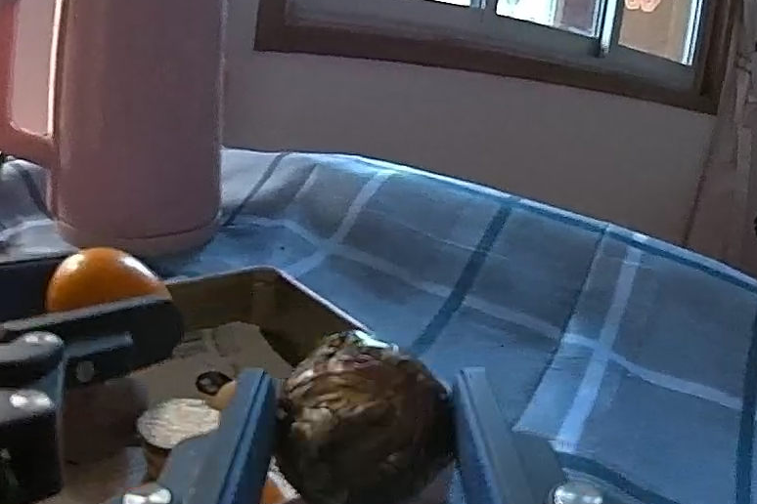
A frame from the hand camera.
greater camera distance (the brown fruit, the table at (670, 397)) ... the table
